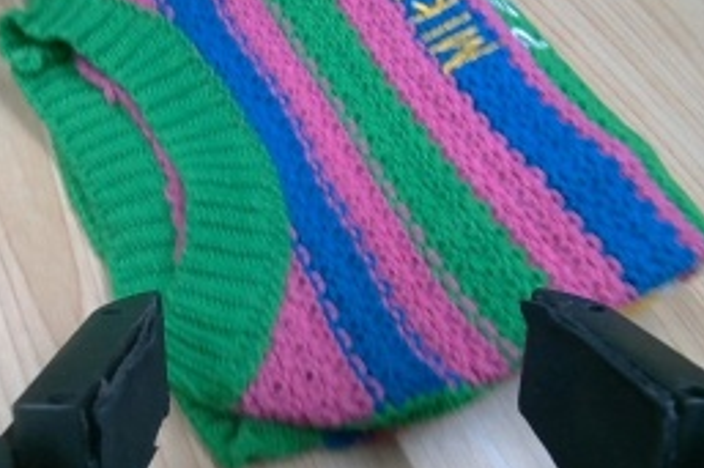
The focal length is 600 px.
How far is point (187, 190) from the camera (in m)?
0.140
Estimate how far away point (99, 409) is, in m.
0.066
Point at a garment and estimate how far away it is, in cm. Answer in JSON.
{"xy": [373, 190], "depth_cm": 14.1}
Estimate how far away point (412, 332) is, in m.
0.129
